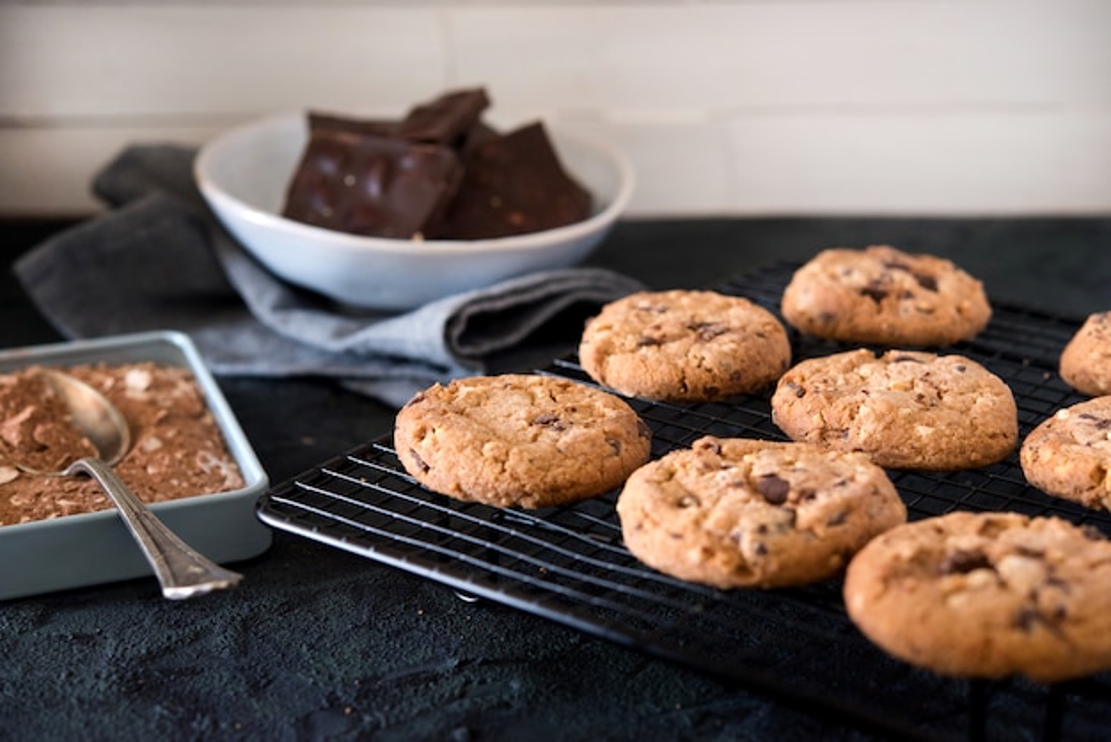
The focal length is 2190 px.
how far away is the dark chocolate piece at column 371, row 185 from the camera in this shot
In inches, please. approx. 33.1 inches
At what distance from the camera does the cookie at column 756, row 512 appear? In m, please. approx. 0.613 meters
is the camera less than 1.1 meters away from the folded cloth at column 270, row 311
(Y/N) Y
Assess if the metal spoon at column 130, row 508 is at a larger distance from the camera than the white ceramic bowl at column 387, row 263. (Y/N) N
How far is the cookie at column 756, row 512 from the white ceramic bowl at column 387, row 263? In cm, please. approx. 25.5 centimeters
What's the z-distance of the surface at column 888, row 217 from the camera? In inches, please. approx. 38.7 inches
